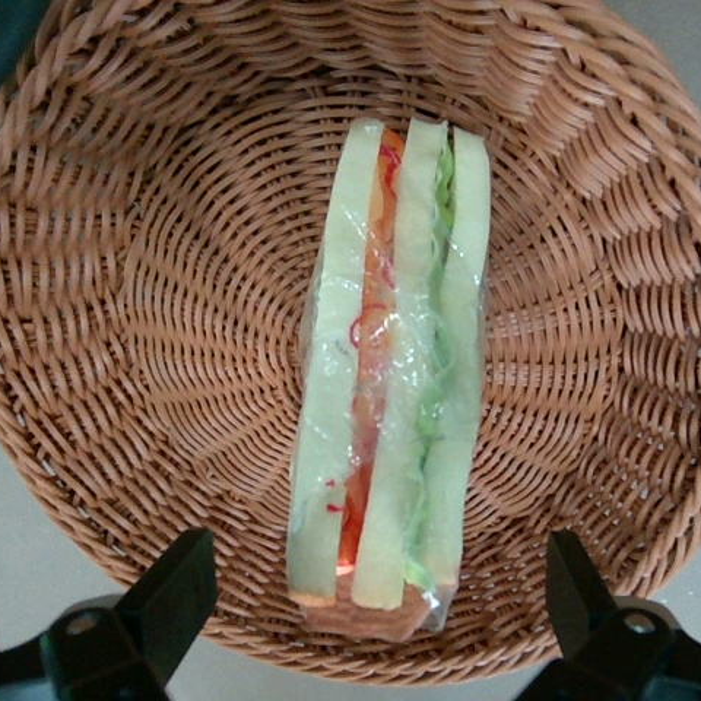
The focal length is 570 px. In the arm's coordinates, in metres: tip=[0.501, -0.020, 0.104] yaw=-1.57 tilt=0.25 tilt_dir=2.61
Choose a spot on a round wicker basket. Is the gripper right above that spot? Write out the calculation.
Round wicker basket: pixel (88, 263)
Spot straight below the gripper: (385, 539)
Gap right in the image ~ -0.140 m
Gap up in the image ~ 0.060 m
Image right, in the arm's axes = (cos(yaw), sin(yaw)) = (cos(-1.57), sin(-1.57)) = (0.001, -1.000)
Image up, in the arm's axes = (-sin(yaw), cos(yaw)) = (1.000, 0.001)
Move = gap right * image right + gap up * image up = -0.140 * (0.001, -1.000) + 0.060 * (1.000, 0.001) = (0.060, 0.140) m
New position = tip + move = (0.501, -0.020) + (0.060, 0.140) = (0.561, 0.120) m
Length of the move = sqrt(0.060**2 + 0.140**2) = 0.152 m
Lined up (within 0.02 m)? 0.152 >= 0.02, so no
